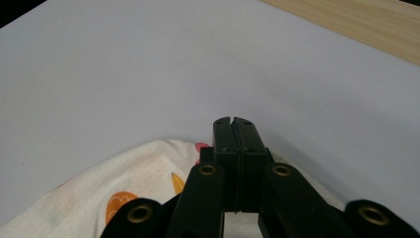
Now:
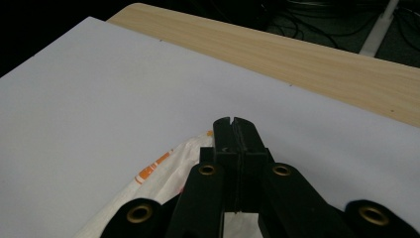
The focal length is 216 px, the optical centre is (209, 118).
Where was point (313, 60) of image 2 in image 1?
out of view
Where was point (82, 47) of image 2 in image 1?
out of view
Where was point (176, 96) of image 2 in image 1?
[265, 76]
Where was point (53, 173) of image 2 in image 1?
[89, 164]
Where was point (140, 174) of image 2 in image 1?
hidden
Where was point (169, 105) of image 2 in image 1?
[256, 88]
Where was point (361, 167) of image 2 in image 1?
out of view
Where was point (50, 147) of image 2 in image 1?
[82, 124]
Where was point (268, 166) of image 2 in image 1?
on the gripper
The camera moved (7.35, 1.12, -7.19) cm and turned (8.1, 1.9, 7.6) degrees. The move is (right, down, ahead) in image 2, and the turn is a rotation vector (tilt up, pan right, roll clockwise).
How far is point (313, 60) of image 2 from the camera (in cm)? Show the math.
Same point in image 1: out of view, so can't triangulate
Estimated depth ≈ 26.9 cm
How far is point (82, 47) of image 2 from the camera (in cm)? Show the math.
Same point in image 1: out of view, so can't triangulate
Estimated depth ≈ 35.7 cm
